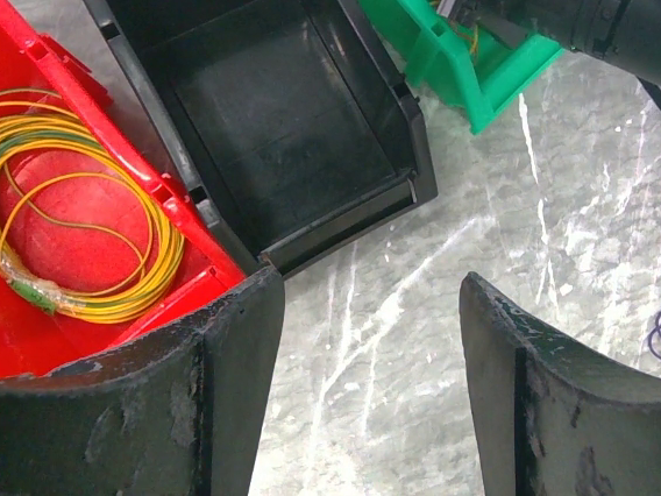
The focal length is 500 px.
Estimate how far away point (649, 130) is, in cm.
36.3
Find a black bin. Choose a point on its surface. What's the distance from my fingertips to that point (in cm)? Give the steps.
Where the fingertips would meet: pixel (370, 278), depth ≈ 14.9 cm
Black bin: pixel (277, 99), depth ≈ 32.4 cm
Ahead = object depth − fingertip depth = 32.4 − 14.9 = 17.5 cm
Right of the fingertips ≈ -6.7 cm
Down from the fingertips ≈ -9.5 cm
Straight-line distance = √(ahead² + right² + down²) = √(17.5² + (-6.7)² + (-9.5)²) = 21.0 cm
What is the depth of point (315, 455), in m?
0.311
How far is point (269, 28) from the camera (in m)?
0.327
